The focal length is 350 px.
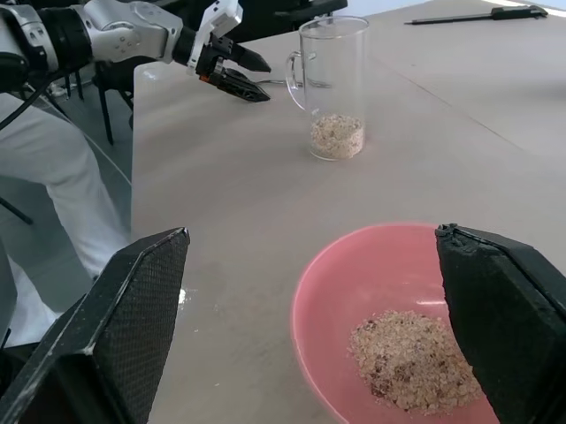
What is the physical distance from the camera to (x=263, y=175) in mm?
356

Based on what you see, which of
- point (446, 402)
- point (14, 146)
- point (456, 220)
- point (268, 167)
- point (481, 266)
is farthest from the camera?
point (14, 146)

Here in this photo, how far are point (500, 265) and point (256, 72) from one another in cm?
53.7

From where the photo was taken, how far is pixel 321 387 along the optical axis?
155mm

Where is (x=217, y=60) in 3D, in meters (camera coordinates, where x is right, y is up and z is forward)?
(-0.078, 0.192, 0.444)

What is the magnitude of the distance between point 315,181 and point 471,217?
13.9 centimetres

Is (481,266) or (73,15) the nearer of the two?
(481,266)

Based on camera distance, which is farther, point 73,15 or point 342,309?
point 73,15

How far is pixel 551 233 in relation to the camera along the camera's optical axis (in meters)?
0.245

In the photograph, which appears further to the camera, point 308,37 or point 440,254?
point 308,37

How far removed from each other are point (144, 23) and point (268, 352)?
0.373 meters

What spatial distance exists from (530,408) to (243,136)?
379mm

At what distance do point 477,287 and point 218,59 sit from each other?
44.1cm

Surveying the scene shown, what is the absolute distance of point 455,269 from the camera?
0.087m

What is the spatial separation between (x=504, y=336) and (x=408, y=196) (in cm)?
24.5

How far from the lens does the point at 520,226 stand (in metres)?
0.254

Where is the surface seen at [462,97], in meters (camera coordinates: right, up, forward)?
(0.218, 0.134, 0.411)

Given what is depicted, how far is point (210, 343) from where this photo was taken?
225mm

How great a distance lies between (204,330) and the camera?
0.233m

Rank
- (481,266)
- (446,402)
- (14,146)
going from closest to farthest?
(481,266), (446,402), (14,146)

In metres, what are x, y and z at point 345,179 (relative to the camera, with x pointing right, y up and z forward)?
(0.064, 0.029, 0.334)

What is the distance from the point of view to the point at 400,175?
1.067 ft

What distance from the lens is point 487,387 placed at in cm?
7.5
